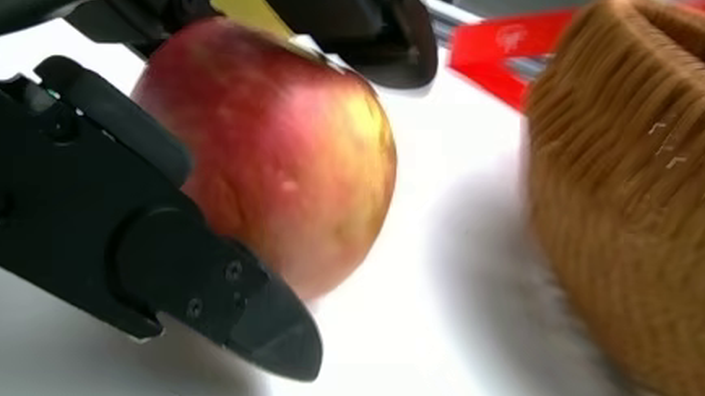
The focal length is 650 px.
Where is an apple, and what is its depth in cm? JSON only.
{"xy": [285, 129], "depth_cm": 12.8}
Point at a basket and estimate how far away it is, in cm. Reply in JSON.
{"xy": [681, 156], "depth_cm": 14.0}
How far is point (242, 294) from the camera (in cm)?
10.4
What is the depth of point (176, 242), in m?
0.096
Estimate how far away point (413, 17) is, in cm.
14.3
